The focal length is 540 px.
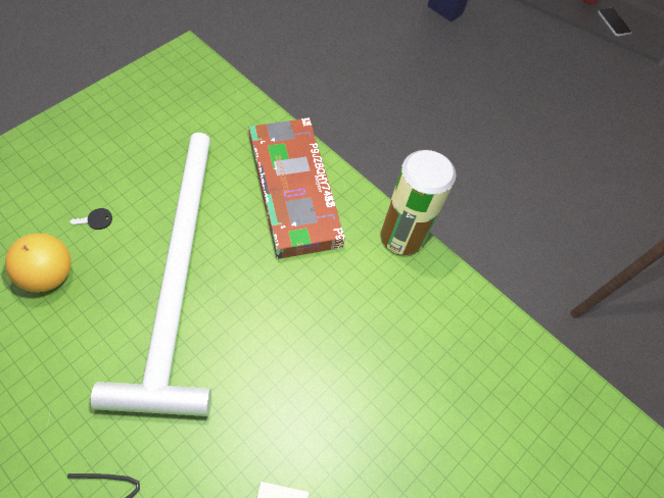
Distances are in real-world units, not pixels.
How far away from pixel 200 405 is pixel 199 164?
287mm

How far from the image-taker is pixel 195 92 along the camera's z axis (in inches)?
28.60

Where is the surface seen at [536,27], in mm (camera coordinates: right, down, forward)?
(809, -880, 2173)

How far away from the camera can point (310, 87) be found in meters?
1.92

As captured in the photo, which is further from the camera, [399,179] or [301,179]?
[301,179]

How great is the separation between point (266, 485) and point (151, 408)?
0.13 meters

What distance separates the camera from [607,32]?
2166 millimetres

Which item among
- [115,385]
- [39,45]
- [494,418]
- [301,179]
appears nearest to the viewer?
[115,385]

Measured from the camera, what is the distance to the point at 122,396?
0.50 meters

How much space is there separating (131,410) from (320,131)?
143.7 cm

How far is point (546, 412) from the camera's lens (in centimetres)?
55.9

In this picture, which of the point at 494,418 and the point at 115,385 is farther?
the point at 494,418

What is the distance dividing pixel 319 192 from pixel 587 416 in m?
0.37

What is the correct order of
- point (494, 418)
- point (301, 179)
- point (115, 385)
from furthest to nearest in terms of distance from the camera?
1. point (301, 179)
2. point (494, 418)
3. point (115, 385)

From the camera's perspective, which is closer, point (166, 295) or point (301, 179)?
point (166, 295)

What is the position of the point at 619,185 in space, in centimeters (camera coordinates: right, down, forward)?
(94.8, -21.1, 182.1)

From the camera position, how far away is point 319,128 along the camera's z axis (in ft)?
6.00

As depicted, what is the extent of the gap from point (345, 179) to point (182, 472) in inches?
15.09

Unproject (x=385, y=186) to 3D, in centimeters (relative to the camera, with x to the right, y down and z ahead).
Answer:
(17.2, -20.2, 173.6)

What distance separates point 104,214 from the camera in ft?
2.03

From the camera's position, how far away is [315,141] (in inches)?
26.46

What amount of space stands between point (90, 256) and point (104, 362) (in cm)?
12.8

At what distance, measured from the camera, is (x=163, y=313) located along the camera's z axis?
545 millimetres
